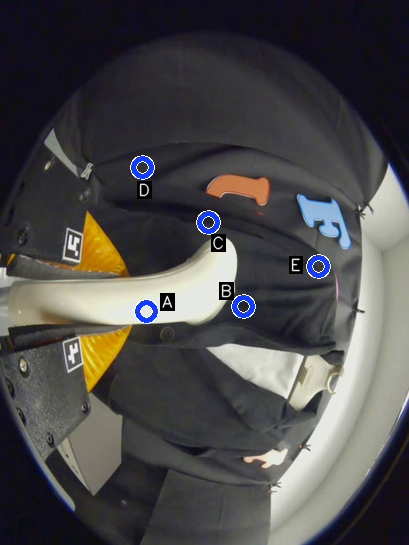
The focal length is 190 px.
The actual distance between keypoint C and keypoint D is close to eighty-six centimetres.
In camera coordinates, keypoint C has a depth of twenty-seven centimetres.
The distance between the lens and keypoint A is eleven centimetres.
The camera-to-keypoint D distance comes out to eighty-five centimetres.
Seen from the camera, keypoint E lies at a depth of twenty-five centimetres.
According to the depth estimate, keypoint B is twenty-three centimetres from the camera.
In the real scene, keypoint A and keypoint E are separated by thirty centimetres, point to point.
